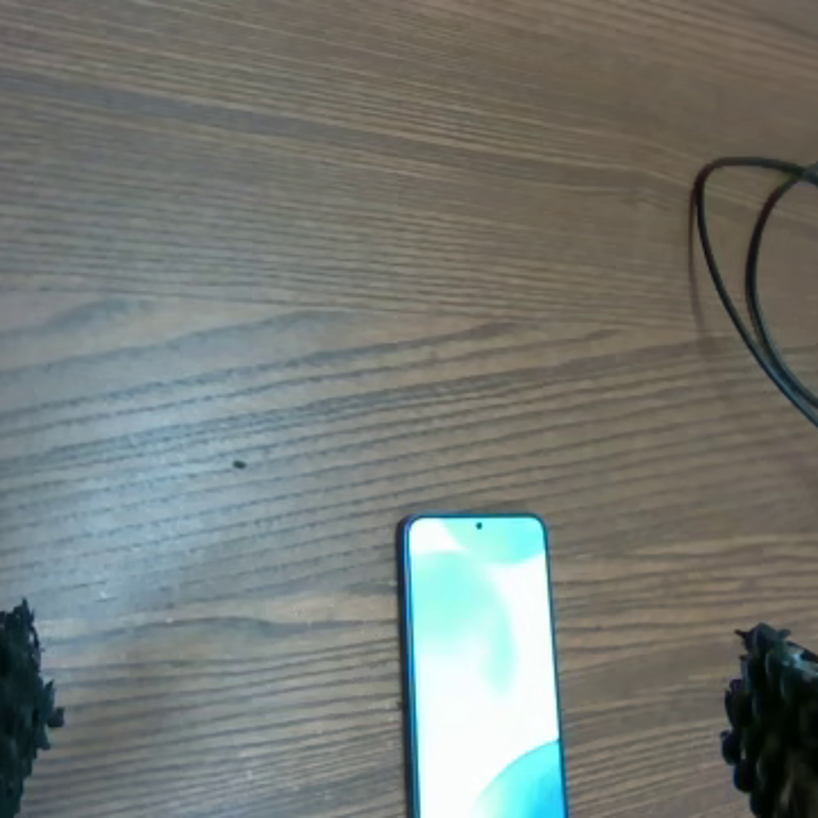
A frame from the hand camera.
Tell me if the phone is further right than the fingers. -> yes
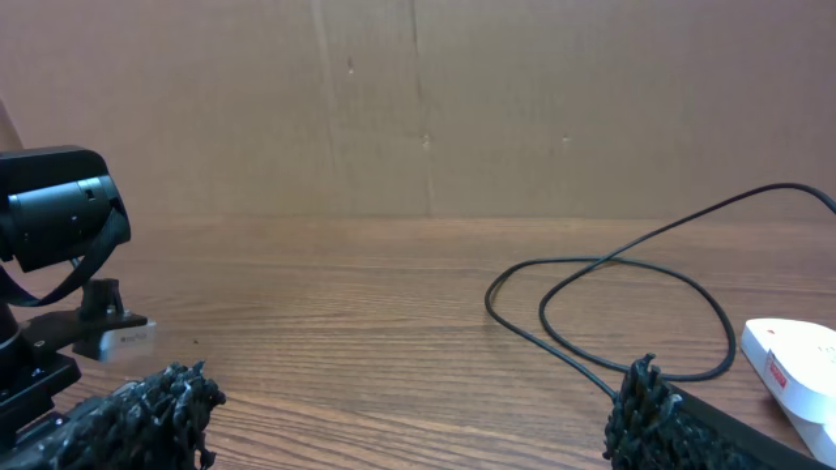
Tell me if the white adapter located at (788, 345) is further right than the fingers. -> yes
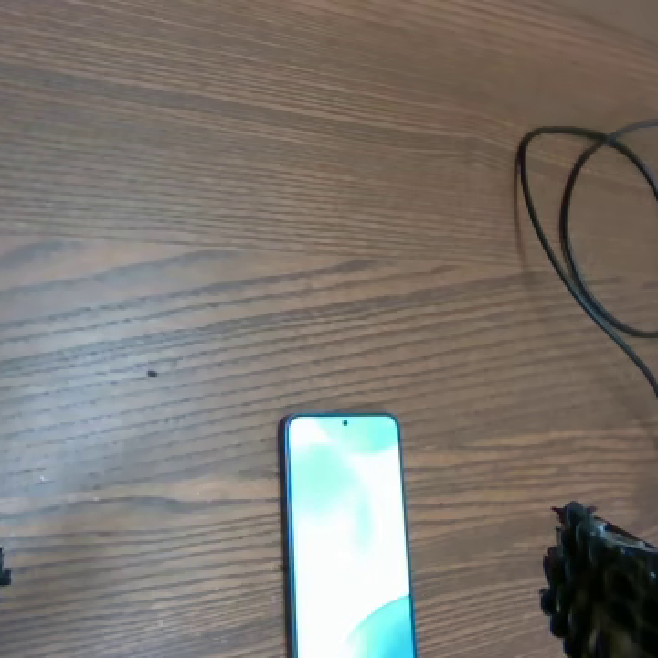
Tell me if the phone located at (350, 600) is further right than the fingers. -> yes
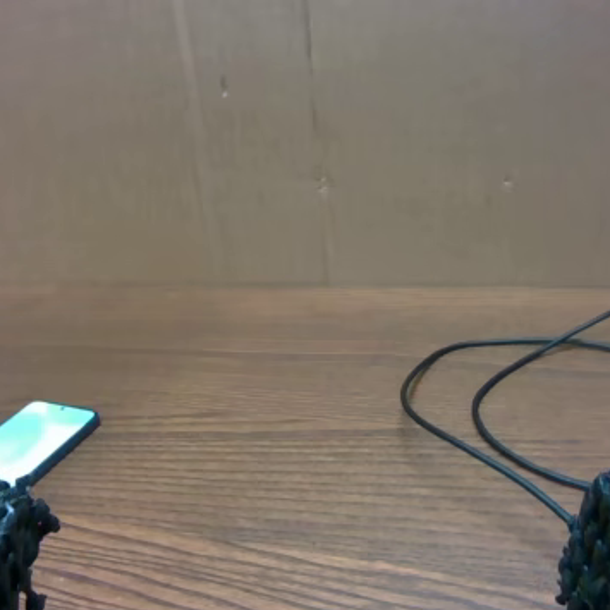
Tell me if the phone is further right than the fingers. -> no
